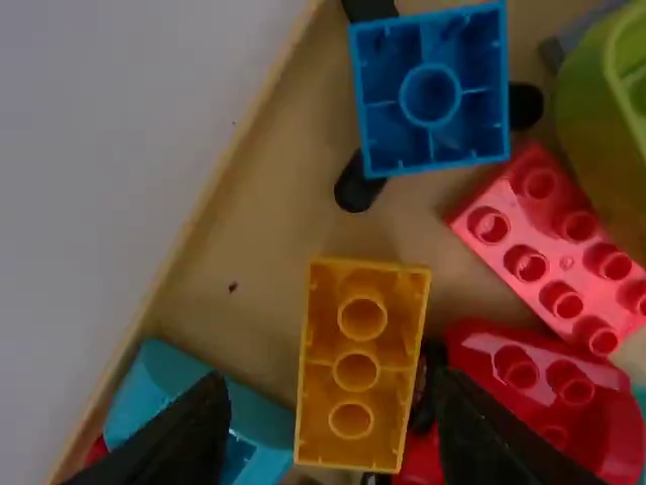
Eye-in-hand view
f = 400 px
depth of the spot at pixel <443, 60>: 9.1 centimeters
distance camera to the spot at pixel <533, 17>: 10.5 centimeters
distance camera to the spot at pixel <49, 220>: 13.0 centimeters
d(the spot at pixel <533, 17>, the teal block at pixel <255, 415>): 14.2 centimeters
distance from the spot at pixel <443, 60> to the spot at pixel <49, 220>: 13.0 centimeters
Euclidean distance the spot at pixel <332, 367> to the spot at pixel <516, 285>: 6.0 centimeters
the teal block at pixel <255, 415> depth value: 12.6 centimeters
the spot at pixel <516, 285> camera range: 11.7 centimeters
